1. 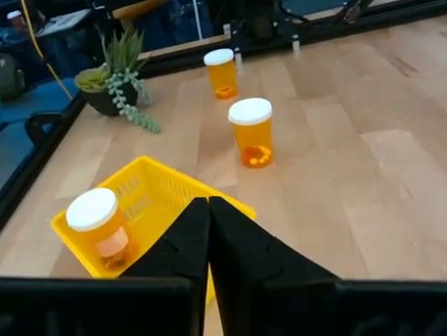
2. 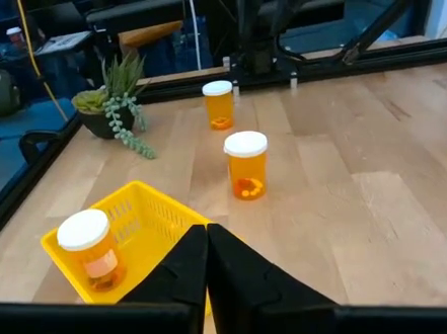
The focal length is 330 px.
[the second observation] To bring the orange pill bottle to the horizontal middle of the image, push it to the right.
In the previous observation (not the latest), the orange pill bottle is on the left.
